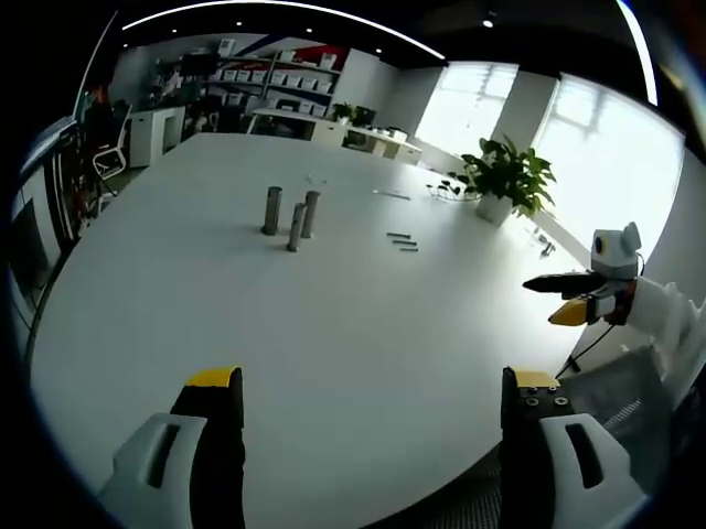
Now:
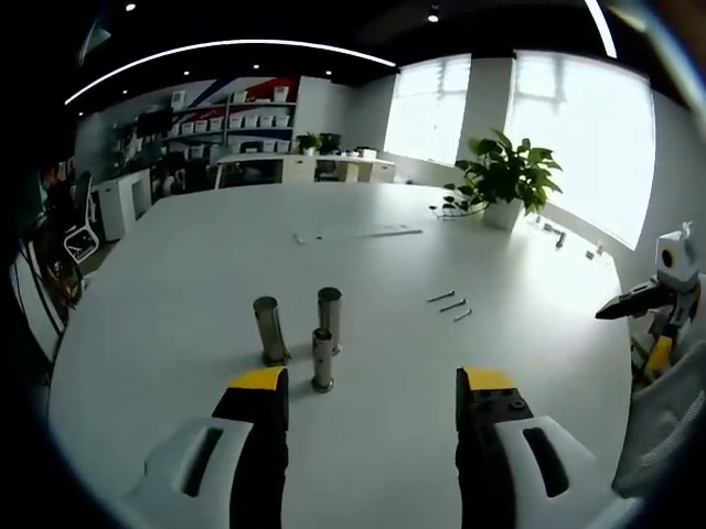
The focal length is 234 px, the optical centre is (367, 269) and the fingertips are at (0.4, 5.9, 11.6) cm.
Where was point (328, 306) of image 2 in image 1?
[310, 200]
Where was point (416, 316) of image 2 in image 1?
[373, 239]
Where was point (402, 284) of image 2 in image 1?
[374, 222]
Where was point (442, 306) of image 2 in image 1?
[396, 239]
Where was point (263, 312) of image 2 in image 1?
[273, 192]
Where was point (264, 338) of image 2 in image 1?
[267, 211]
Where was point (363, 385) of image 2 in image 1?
[317, 256]
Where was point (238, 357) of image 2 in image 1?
[243, 227]
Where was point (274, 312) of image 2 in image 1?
[278, 195]
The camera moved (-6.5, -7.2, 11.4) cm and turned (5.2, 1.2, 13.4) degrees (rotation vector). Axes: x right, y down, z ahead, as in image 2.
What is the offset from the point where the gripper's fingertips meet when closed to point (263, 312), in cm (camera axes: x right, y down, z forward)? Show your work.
Match in image 1: (273, 192)
Lens distortion: too large to triangulate
Depth by eye: about 15.4 cm
Right of the camera: about -7.5 cm
Down from the camera: about 3.1 cm
Offset = (right, down, depth) - fingertips = (-7.5, 3.1, 15.4) - (0.4, 5.9, 11.6) = (-7.9, -2.8, 3.8) cm
Between the fingers? no
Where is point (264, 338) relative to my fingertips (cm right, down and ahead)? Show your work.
Match in image 1: (267, 211)
Lens distortion: too large to triangulate
Depth by eye: about 16.7 cm
Right of the camera: about -8.2 cm
Down from the camera: about 5.5 cm
Offset = (right, down, depth) - fingertips = (-8.2, 5.5, 16.7) - (0.4, 5.9, 11.6) = (-8.6, -0.4, 5.1) cm
Between the fingers? no
